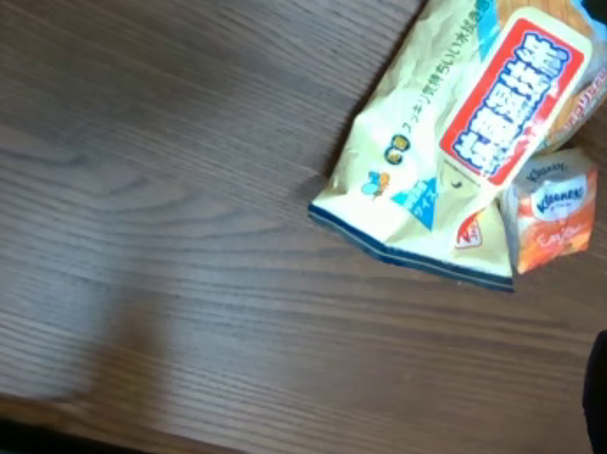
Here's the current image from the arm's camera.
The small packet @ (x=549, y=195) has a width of 5.2 centimetres.
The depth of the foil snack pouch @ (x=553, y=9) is 32.2 centimetres.
